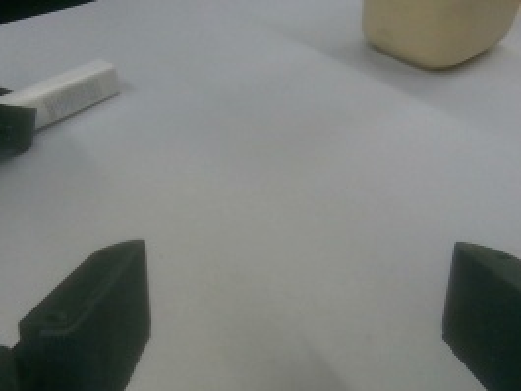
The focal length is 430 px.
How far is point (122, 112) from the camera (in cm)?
27.4
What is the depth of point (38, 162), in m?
0.24
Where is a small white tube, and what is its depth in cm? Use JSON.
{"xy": [61, 95], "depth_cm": 26.6}
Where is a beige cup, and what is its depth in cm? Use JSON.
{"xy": [435, 34], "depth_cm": 26.5}
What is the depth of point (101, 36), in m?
0.36
